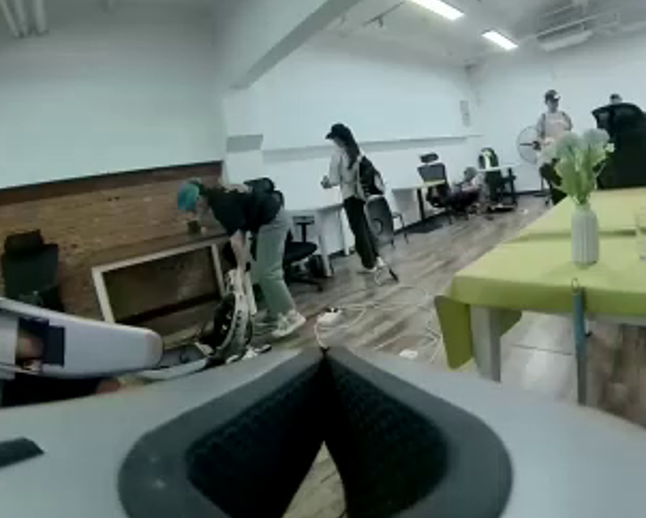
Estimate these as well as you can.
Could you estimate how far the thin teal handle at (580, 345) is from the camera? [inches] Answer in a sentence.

From where the picture was taken, the thin teal handle at (580, 345) is about 20.1 in away.

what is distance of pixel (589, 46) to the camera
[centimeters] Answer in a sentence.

Relative to the camera, pixel (589, 46) sits at a depth of 371.8 cm.

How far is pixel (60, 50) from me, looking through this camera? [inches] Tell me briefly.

The range from the camera to pixel (60, 50) is 80.0 in.

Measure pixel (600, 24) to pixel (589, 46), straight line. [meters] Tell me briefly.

Between pixel (600, 24) and pixel (589, 46), the distance is 0.415 m.

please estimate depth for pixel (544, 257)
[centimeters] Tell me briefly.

The depth of pixel (544, 257) is 68.3 cm.

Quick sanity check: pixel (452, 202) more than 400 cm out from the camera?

Yes.

